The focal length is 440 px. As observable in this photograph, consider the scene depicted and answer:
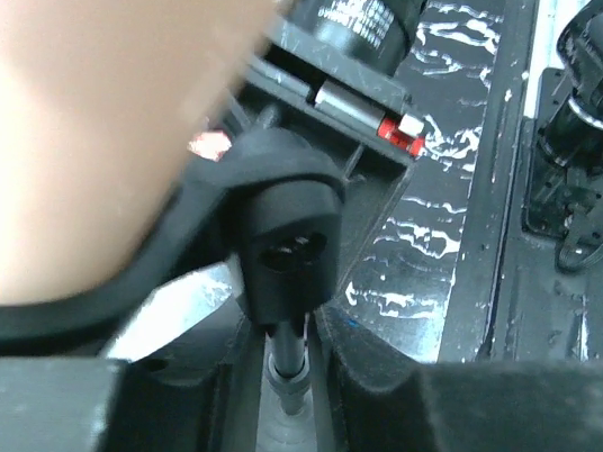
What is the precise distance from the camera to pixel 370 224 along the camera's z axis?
0.19 meters

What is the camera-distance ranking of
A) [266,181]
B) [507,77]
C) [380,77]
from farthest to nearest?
[507,77]
[380,77]
[266,181]

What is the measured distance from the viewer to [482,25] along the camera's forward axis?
50.2 cm

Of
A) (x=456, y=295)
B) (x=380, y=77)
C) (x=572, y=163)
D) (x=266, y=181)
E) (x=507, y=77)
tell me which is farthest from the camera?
(x=507, y=77)

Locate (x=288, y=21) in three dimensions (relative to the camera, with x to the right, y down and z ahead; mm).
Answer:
(-6, -88, 190)

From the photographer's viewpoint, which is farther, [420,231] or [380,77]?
[420,231]

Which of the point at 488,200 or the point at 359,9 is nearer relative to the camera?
the point at 359,9

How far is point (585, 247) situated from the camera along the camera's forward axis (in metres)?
0.36

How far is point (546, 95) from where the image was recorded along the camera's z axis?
44.3 centimetres

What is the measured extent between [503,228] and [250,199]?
0.35 m

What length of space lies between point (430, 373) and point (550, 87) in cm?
49.4

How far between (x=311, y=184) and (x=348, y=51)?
4.84 inches

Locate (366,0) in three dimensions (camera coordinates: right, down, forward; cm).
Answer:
(2.7, -9.5, 18.6)

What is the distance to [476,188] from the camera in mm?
402

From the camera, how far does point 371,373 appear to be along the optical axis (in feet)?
0.23

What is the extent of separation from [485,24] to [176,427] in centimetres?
56.3

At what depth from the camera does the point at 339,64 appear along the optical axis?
0.571 ft

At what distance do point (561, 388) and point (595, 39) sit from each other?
0.36 m

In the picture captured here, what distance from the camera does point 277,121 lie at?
18.1 centimetres

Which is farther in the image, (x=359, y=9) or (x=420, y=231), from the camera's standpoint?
(x=420, y=231)

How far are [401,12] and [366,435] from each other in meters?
0.18

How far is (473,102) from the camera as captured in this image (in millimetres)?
447

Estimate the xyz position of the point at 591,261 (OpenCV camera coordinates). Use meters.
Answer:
(0.234, 0.029, 0.357)
